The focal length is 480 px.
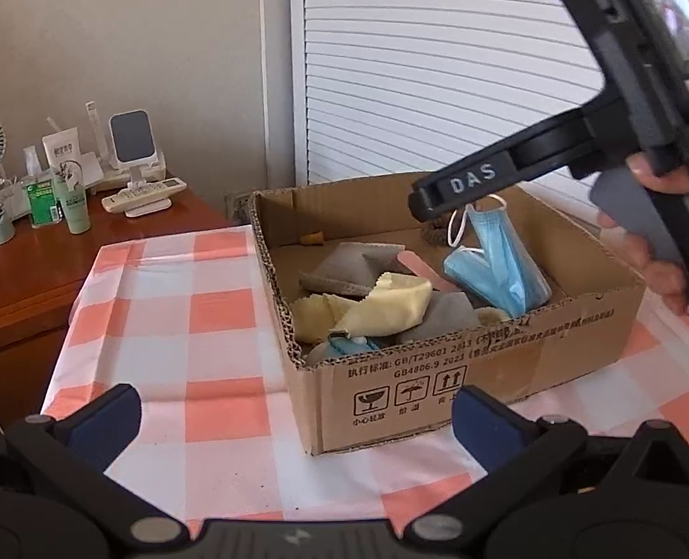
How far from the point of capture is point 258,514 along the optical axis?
0.797ft

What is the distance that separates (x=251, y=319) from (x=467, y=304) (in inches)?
6.91

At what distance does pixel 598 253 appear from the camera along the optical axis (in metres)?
0.343

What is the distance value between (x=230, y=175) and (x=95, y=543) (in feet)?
3.554

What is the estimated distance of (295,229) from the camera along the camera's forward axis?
46.6 cm

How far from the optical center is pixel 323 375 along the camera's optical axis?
0.783ft

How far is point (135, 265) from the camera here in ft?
1.493

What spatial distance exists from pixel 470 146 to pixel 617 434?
1.730 ft

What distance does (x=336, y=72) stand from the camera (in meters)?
0.903

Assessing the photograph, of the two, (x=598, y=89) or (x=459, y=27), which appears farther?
(x=459, y=27)

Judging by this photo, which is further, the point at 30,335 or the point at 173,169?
the point at 173,169

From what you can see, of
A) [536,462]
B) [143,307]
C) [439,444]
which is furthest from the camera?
[143,307]

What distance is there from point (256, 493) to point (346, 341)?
105mm

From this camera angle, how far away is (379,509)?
249mm

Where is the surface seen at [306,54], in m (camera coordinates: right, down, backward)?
(-0.073, -0.485, -0.953)

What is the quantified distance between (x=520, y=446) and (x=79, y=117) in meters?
0.948

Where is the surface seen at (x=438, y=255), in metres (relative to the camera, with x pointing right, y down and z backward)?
(0.091, -0.024, -0.461)

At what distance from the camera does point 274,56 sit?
3.208ft

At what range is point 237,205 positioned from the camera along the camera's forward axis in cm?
112.4

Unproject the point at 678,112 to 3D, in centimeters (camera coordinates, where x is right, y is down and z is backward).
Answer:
(13.9, -6.7, -15.3)

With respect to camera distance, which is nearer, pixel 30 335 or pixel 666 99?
pixel 666 99

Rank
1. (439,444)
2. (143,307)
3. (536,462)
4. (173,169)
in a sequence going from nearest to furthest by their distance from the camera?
(536,462) → (439,444) → (143,307) → (173,169)

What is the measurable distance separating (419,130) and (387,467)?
2.090ft
